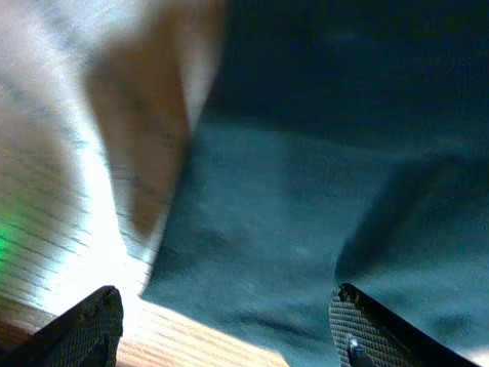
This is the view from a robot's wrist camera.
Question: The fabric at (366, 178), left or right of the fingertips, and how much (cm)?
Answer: right: 3.5 centimetres

